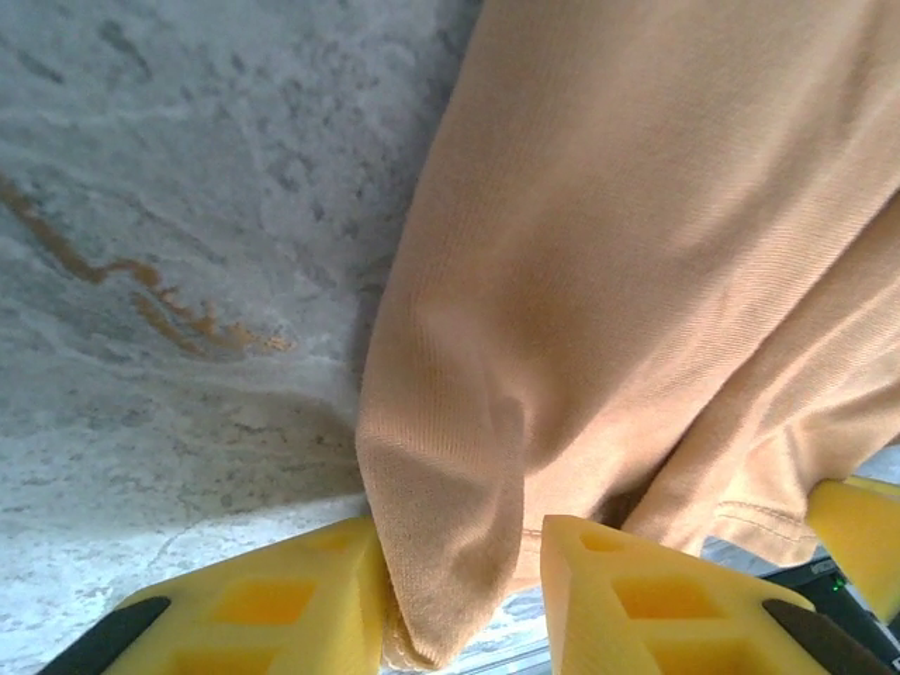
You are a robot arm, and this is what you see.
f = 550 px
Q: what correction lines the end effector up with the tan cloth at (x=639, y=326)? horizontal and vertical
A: right by 1.0 in / up by 1.5 in
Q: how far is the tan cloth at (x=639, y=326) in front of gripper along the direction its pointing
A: about 0.3 in
